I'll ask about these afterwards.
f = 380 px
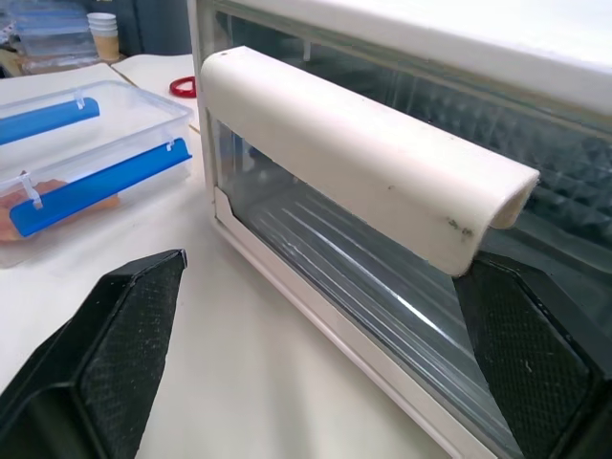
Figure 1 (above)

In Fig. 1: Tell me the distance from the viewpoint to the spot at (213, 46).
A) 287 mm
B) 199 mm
B)

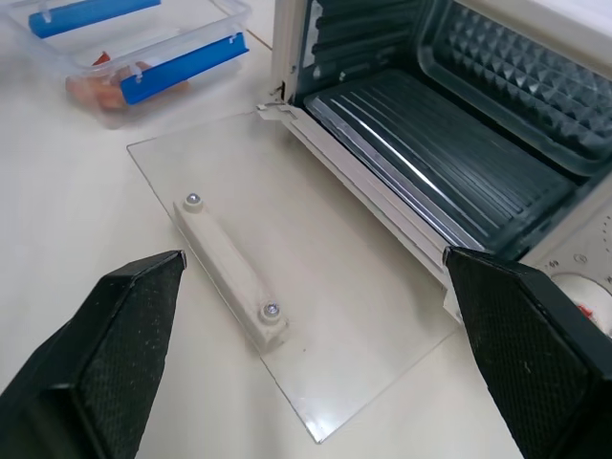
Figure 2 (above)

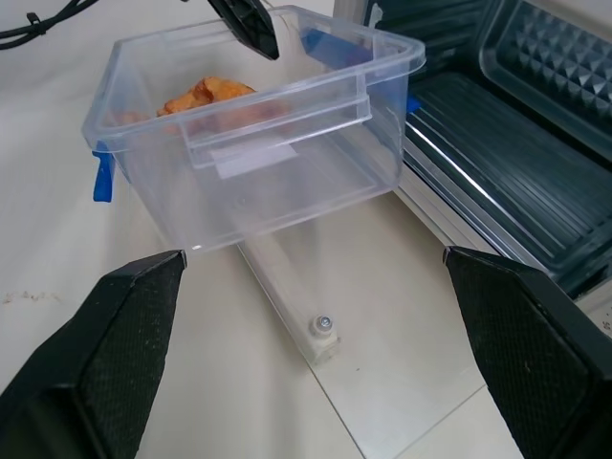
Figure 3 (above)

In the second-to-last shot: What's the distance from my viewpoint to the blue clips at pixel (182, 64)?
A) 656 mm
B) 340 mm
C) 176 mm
B)

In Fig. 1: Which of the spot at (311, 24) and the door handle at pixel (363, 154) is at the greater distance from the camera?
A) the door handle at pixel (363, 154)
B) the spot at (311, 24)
B)

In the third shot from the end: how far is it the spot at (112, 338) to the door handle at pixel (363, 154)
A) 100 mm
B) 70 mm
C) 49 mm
B)

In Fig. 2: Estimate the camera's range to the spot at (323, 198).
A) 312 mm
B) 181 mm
A)

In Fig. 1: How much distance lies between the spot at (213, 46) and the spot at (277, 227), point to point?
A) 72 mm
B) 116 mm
B)

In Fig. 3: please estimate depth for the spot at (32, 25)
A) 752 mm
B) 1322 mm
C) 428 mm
C)

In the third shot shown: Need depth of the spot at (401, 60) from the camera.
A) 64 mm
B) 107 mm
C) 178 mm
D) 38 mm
C)

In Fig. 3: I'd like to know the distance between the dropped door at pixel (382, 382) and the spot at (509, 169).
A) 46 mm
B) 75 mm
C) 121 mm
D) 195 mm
D)

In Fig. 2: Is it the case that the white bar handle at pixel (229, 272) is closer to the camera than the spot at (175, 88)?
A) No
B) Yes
B)

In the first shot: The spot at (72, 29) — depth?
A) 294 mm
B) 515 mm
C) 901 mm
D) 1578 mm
C)

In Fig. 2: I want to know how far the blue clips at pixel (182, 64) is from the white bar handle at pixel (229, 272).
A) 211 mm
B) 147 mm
A)

